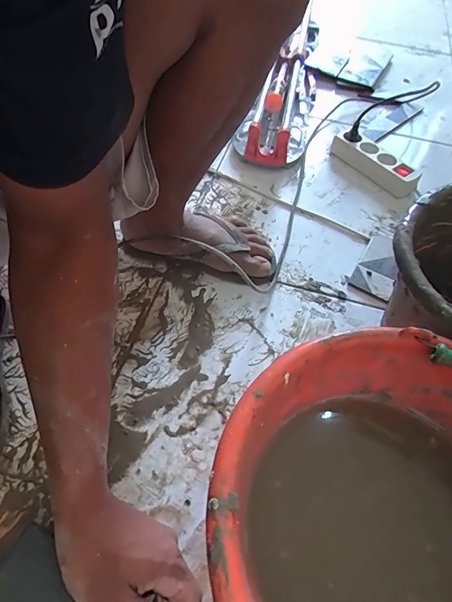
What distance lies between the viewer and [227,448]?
0.831 feet

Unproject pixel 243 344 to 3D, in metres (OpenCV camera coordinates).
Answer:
(0.024, 0.062, 0.521)

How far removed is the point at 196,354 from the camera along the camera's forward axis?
51.2cm

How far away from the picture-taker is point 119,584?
274 millimetres

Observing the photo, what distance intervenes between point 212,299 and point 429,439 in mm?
328

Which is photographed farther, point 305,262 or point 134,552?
point 305,262

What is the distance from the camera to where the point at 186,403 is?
1.537ft

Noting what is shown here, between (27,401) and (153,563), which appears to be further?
(27,401)

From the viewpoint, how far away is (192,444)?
441mm

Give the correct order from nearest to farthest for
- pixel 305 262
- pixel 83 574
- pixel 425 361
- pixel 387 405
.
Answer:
1. pixel 83 574
2. pixel 425 361
3. pixel 387 405
4. pixel 305 262

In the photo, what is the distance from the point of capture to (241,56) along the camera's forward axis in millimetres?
289

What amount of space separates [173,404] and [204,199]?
0.39 metres

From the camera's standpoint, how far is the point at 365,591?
0.29 meters

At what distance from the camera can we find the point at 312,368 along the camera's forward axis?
0.31 metres

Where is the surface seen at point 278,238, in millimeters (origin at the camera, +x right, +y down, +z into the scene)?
(91, -109, 646)

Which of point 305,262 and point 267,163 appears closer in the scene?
point 305,262

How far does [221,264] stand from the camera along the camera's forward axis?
0.56m

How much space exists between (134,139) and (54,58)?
154 millimetres

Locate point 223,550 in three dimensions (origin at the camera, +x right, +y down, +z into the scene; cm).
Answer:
(-0.2, 14.8, 22.0)

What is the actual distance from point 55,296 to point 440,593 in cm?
38.4

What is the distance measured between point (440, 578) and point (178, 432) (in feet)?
0.92

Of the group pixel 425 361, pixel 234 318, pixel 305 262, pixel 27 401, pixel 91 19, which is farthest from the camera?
pixel 305 262

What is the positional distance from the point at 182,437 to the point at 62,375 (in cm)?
19.8
